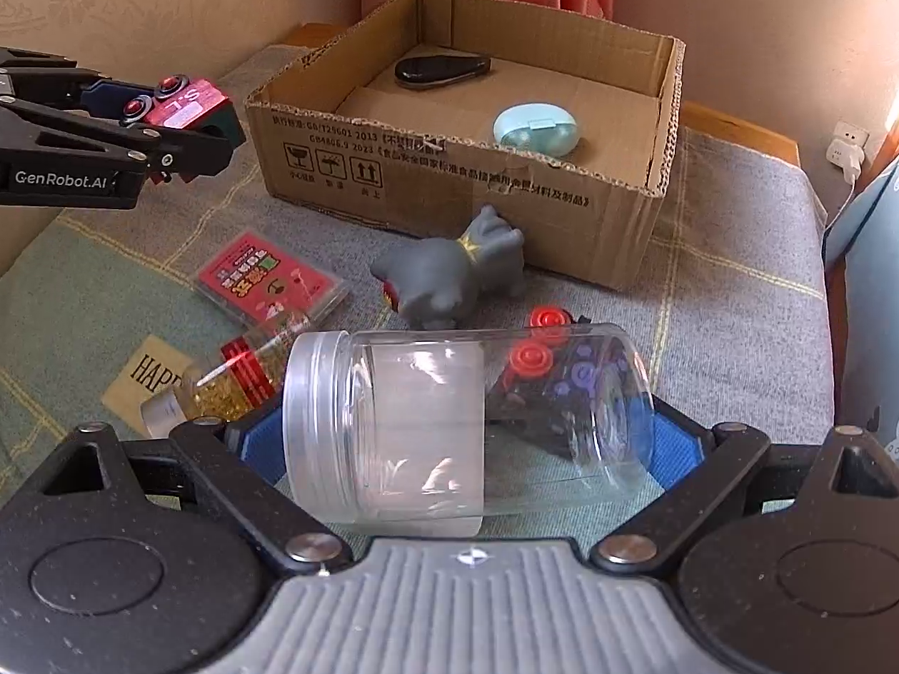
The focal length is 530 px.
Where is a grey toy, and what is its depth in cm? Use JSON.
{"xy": [436, 281], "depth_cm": 25.9}
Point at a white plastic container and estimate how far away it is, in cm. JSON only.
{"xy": [408, 433], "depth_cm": 11.2}
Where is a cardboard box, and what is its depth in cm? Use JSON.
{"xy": [345, 143], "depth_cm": 29.3}
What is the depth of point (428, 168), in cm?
28.7
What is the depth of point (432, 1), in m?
0.458
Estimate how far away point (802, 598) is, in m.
0.042
